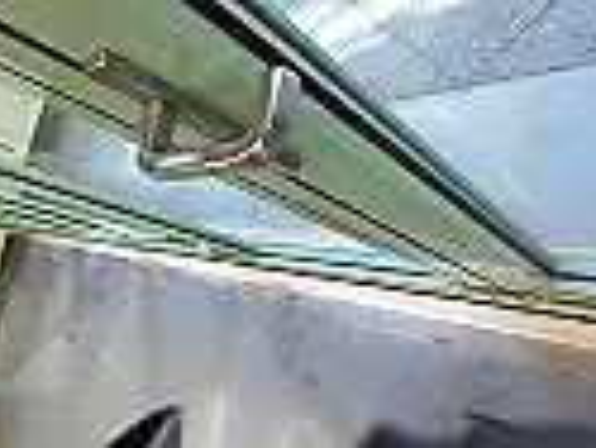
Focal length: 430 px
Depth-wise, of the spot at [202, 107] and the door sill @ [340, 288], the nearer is the spot at [202, 107].
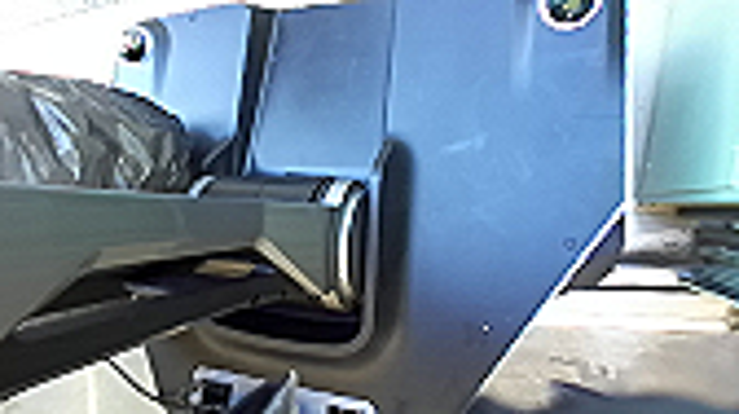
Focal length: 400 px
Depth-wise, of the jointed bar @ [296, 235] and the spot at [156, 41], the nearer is the jointed bar @ [296, 235].
